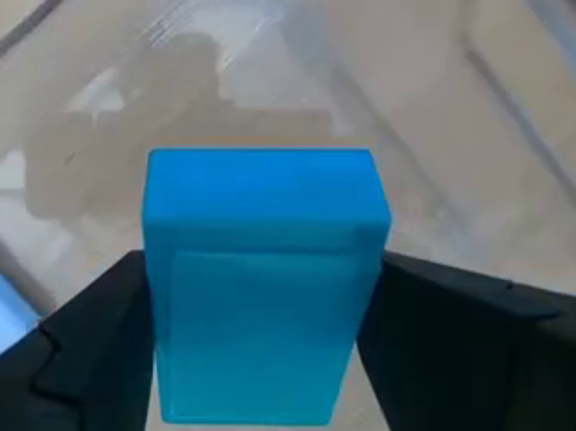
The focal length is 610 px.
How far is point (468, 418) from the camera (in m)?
0.069
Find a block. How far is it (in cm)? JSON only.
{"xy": [265, 217], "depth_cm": 8.4}
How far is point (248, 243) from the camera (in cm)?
8.5
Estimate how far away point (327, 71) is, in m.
0.194
